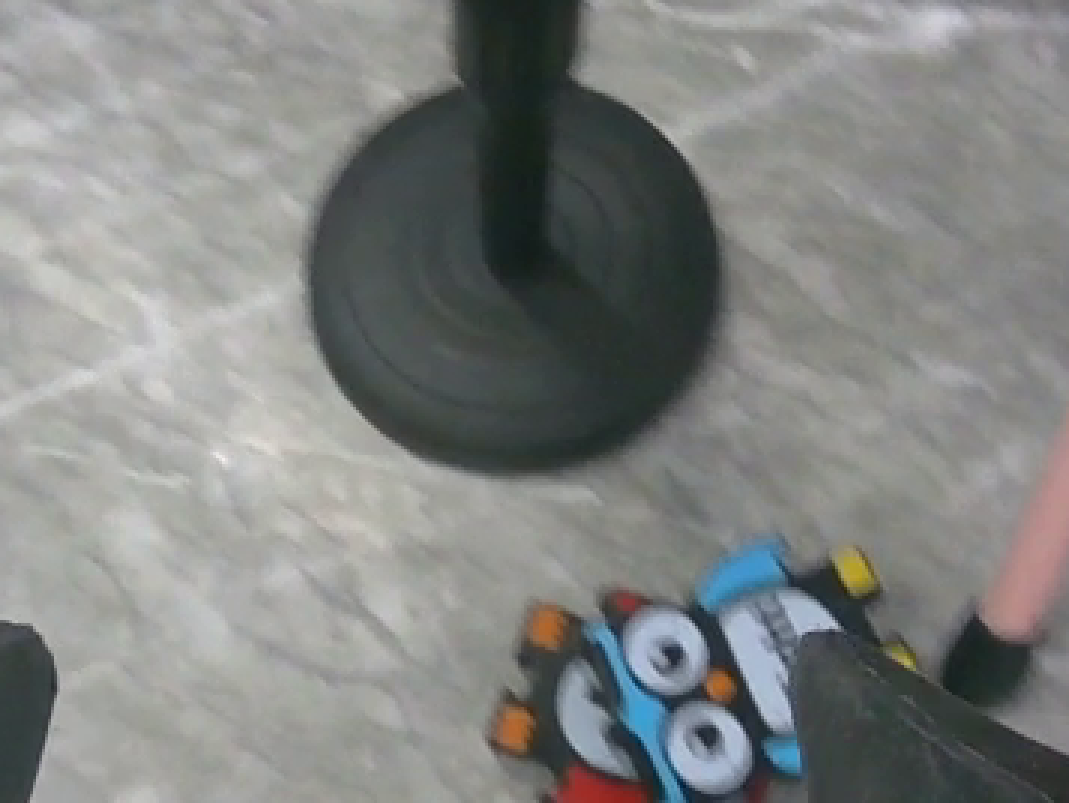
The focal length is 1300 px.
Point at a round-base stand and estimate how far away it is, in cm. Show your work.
Position in the image: (513, 370)
Edge pixels: (309, 290), (719, 270)
Size in pixels = sqrt((719 - 309)^2 + (290 - 270)^2) = 410 px
Physical size: about 10.7 cm
Distance from the camera = focal length * physical size / size in pixels = 1300 * 10.7 / 410 = 33.9 cm
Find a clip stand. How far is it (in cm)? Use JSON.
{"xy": [513, 265], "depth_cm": 32.6}
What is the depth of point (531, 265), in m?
0.33
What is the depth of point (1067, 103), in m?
0.36
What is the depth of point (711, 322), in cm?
33.4
